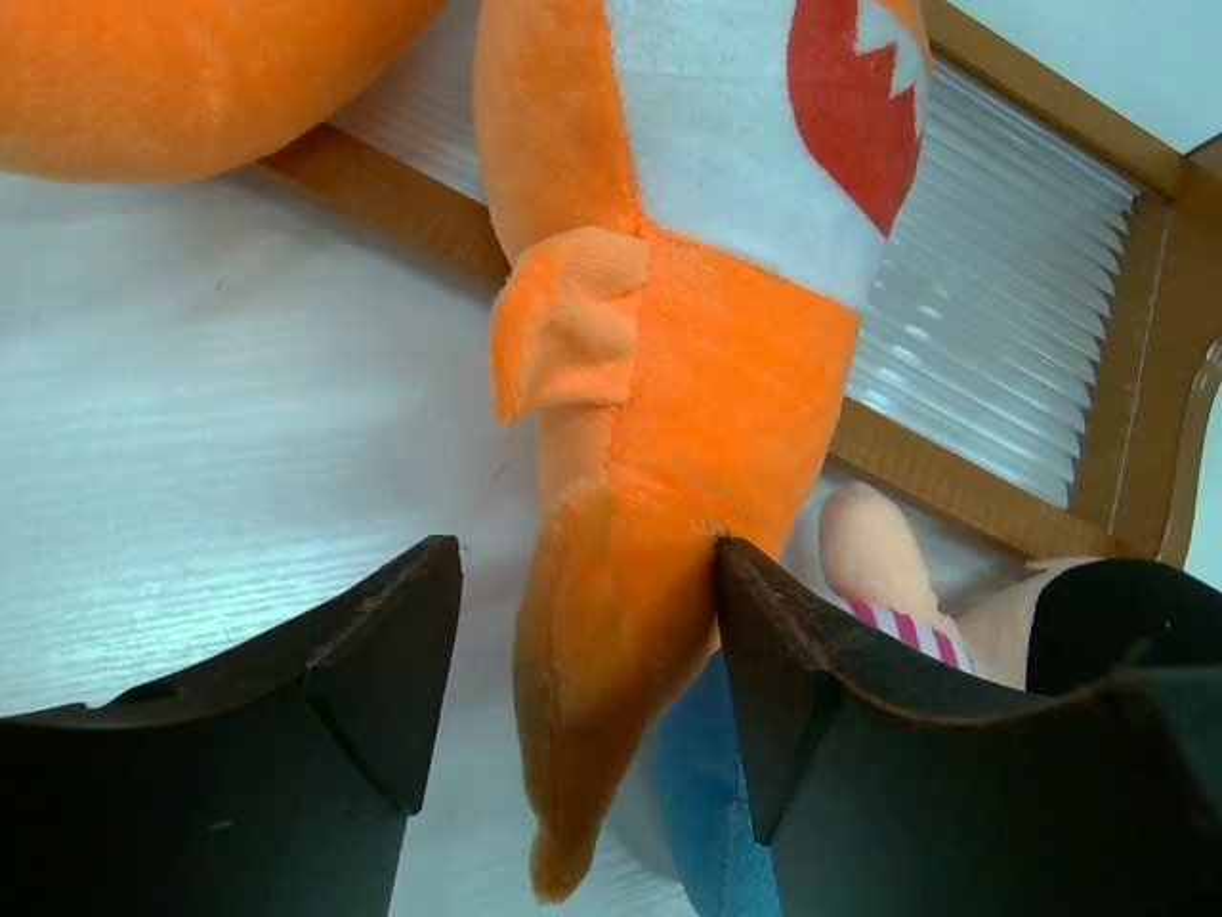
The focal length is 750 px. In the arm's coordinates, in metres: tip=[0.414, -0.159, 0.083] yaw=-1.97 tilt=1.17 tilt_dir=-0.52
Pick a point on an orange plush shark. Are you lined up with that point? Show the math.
Orange plush shark: pixel (701, 161)
Going straight down, the gripper lands at: (587, 550)
Gap right in the picture ≈ 0.013 m
Gap up in the picture ≈ 0.065 m
Picture right, in the arm's axes = (cos(yaw), sin(yaw)) = (cos(-1.97), sin(-1.97)) = (-0.389, -0.921)
Picture up, in the arm's axes = (-sin(yaw), cos(yaw)) = (0.921, -0.389)
Move = gap right × picture right + gap up × picture up = 0.013 × (-0.389, -0.921) + 0.065 × (0.921, -0.389) = (0.055, -0.037) m
New position = tip + move = (0.414, -0.159) + (0.055, -0.037) = (0.469, -0.196) m
Length of the move = √(0.055² + (-0.037)²) = 0.066 m
Lined up (within 0.02 m)? 0.066 ≥ 0.02, so no
